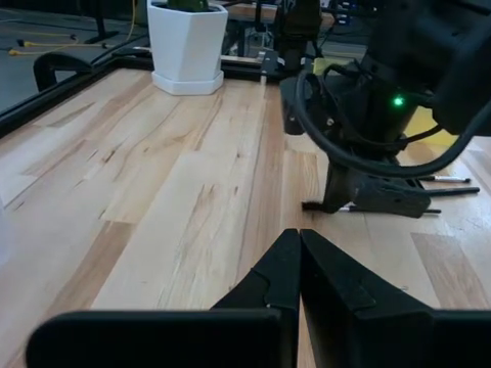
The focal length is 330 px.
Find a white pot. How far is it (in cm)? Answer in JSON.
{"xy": [186, 34], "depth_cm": 53.1}
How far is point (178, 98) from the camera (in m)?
0.579
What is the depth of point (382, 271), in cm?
28.9
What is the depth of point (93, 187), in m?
0.351
